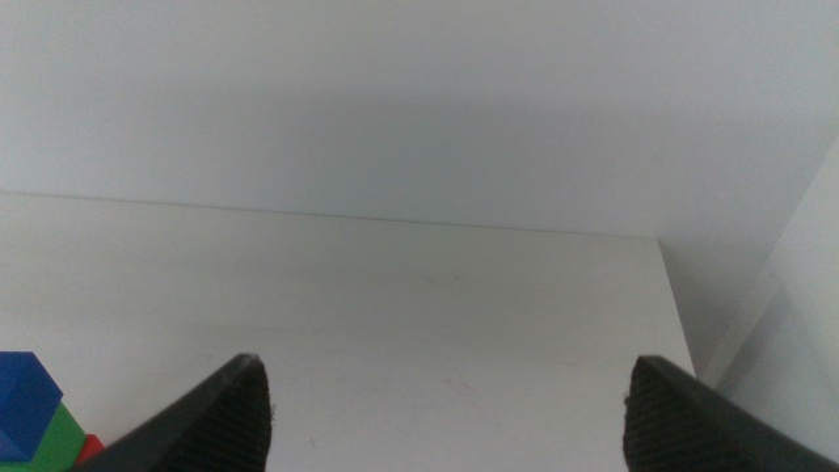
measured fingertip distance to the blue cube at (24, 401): 382 millimetres
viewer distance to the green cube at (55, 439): 422 millimetres
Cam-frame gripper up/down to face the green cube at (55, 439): Down
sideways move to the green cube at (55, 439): 265 millimetres left
